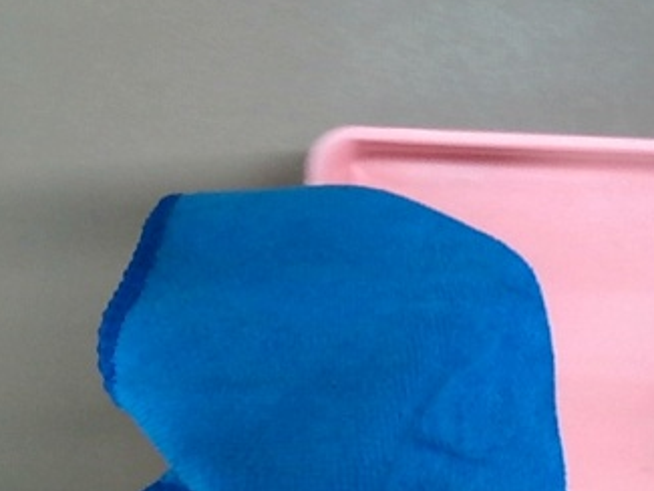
Check which of the surface at (586, 280) and the surface at (170, 449) is farther from the camera. Use a full sentence. Answer: Between the surface at (586, 280) and the surface at (170, 449), the greater distance from the camera belongs to the surface at (586, 280).
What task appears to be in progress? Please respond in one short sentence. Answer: The task appears to involve moving a blue cloth onto or off a pink tray, although the direction is unclear.
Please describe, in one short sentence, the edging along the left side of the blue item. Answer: It has a darker blue, stitched border with a slightly scalloped edge.
Given the surface at (642, 172) and the surface at (379, 433), return the one farther from the camera. Use a full sentence. Answer: Depth comparison of the surface at (642, 172) and the surface at (379, 433): the farther is the surface at (642, 172).
I'd like the distance from the camera to the cloth @ (357, 385). Give it in inches. Use a full sentence. Answer: In this image, the depth of the cloth @ (357, 385) is roughly 5.8 inches.
The surface at (463, 260) — depth? Give it in inches. Use a full sentence. Answer: The distance between the lens and the surface at (463, 260) is 6.8 inches.
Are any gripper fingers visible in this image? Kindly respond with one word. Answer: No
